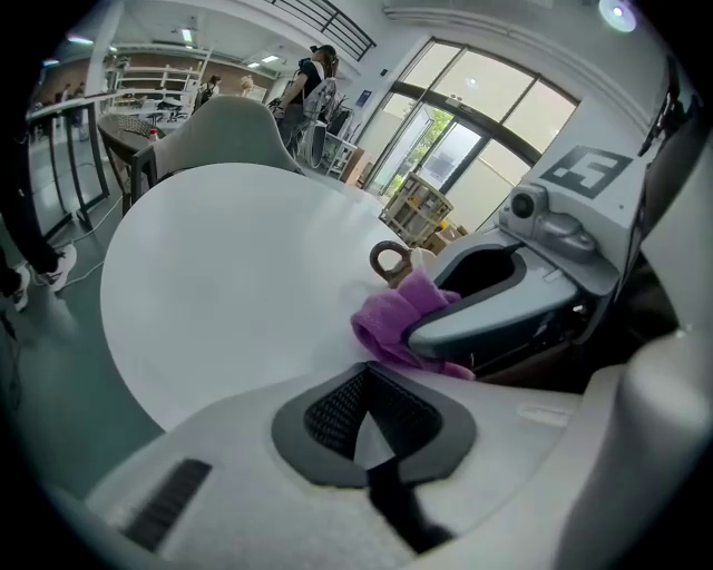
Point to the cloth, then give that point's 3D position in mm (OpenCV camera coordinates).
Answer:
[392,324], at (20, 28, 106)

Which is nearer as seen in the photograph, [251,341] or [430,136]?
[251,341]

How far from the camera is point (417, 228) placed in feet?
6.89

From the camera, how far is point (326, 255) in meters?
0.24

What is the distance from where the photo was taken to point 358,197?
10.570 ft

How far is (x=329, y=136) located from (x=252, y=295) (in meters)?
4.42

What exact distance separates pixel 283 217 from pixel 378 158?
4.39 metres

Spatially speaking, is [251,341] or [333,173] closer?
[251,341]

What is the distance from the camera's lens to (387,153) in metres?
3.40

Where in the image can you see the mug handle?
(389,264)

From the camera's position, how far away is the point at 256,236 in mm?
187

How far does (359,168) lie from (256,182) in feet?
13.20

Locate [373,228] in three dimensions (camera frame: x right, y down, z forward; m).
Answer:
(0.028, -0.129, 0.399)

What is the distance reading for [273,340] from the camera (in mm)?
128

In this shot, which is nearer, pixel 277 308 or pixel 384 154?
pixel 277 308

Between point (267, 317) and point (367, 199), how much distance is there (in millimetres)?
3756

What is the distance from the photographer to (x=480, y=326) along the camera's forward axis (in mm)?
76

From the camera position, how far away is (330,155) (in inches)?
123.34

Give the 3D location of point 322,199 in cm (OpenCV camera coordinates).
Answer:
(-9.0, -18.5, 35.3)
